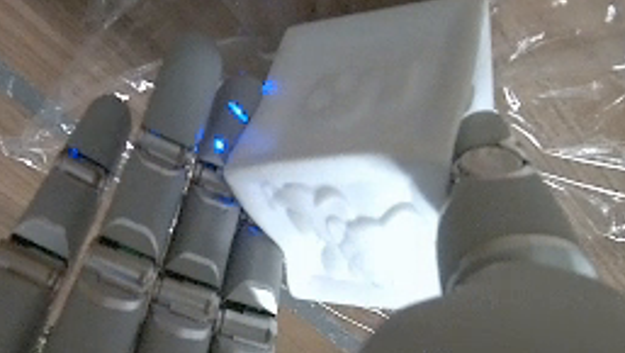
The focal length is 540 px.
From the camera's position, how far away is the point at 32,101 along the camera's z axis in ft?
0.748

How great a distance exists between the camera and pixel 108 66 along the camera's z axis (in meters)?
0.205

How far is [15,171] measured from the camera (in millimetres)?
273

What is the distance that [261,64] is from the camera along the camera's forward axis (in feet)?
0.612

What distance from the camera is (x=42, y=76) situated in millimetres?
217

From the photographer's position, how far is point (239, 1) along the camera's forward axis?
0.568 ft

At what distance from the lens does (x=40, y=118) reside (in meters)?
0.234

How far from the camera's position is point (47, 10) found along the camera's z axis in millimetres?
193
